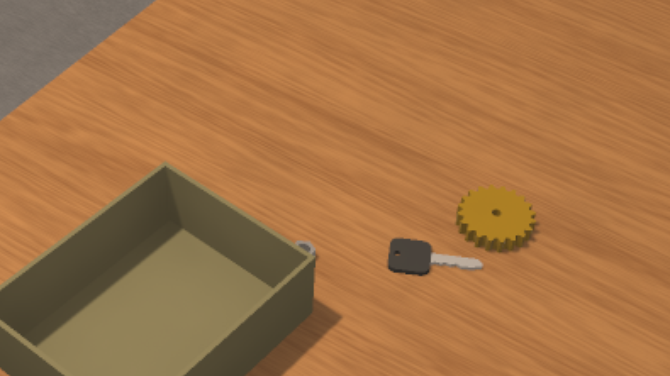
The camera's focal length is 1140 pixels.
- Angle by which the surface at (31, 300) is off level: 90 deg
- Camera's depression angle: 45 deg
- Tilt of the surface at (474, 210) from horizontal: 1 deg
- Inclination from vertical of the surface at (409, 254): 89 deg
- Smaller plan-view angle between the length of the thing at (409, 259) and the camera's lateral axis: 7 deg
